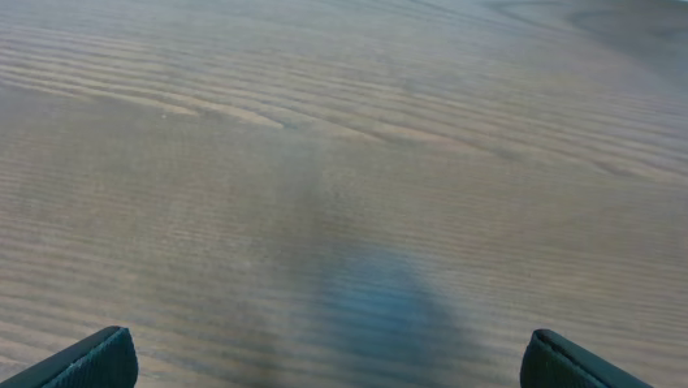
Q: Looking at this photo, what's the depth of the surface at (229, 137) (mm)? Digits only.
A: 291
Q: Distance of the surface at (328, 221) relative to the surface at (229, 137) (mm)? Digits only.
A: 96
Q: Work out how far the surface at (241, 115) is from the surface at (376, 297). (in mm) Digits only.
A: 166
Q: the surface at (241, 115) further than 130 mm from cam
A: yes
Q: How far off is the surface at (219, 335) from whoever took this picture (mm)? Digits only.
A: 205
Q: Estimate the distance from the camera to the surface at (435, 106). (in mm) Digits only.
A: 347
Q: Which is farther away in this picture, the surface at (280, 81) or the surface at (376, 297)?
A: surface at (280, 81)
Q: Find the depth of the surface at (328, 221). (in mm) Digits only.
A: 258
